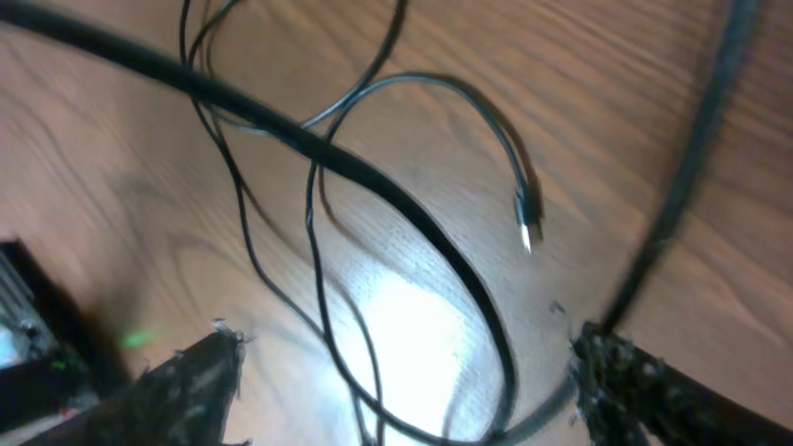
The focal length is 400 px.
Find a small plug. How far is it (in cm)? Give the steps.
Pixel: (527, 202)
Opposite edges: (529, 192), (529, 252)
Apparent span = 252 - 192 = 60 px
Real span: about 3.5 cm
Depth = focal length * real span / apparent span = 400 * 3.5 / 60 = 23.3 cm
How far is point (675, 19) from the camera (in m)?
0.204
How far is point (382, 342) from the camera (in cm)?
28.5
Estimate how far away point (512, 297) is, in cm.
24.5
